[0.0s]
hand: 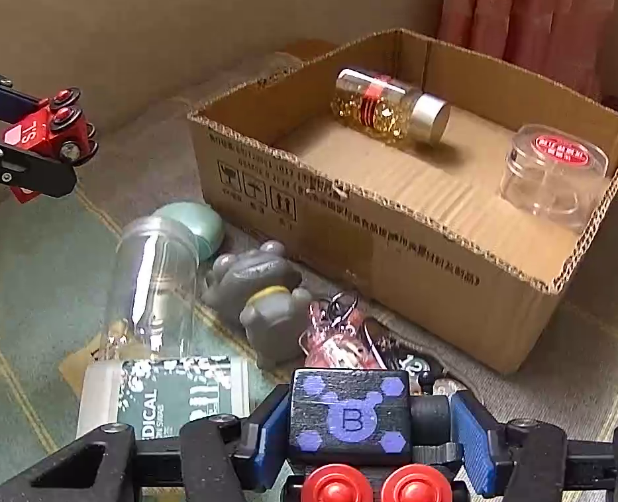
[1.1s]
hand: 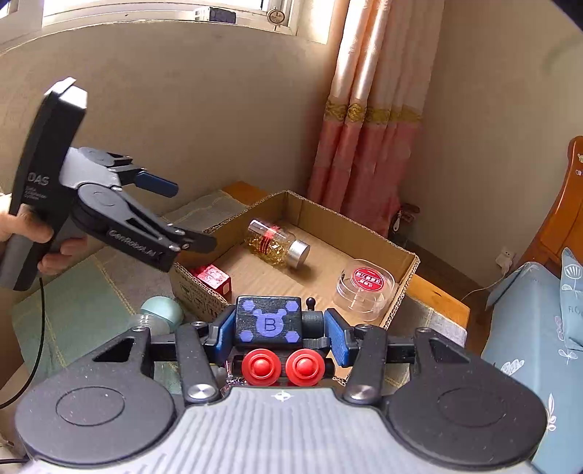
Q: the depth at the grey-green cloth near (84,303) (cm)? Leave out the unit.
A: 31.2
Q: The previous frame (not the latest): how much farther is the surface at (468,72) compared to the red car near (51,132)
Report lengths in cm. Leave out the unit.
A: 21.2
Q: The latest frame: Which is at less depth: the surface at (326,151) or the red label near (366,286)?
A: red label near (366,286)
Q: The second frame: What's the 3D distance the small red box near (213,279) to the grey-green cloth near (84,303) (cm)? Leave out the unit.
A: 20.9
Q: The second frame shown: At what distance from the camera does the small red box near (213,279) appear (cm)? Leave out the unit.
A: 33.5
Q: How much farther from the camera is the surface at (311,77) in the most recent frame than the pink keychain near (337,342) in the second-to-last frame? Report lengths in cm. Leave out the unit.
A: 36.6
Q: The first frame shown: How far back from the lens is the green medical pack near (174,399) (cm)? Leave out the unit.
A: 21.3
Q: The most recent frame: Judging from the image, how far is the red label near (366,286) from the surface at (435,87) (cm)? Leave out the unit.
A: 115.1
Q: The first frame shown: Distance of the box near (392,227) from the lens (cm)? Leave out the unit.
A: 24.8
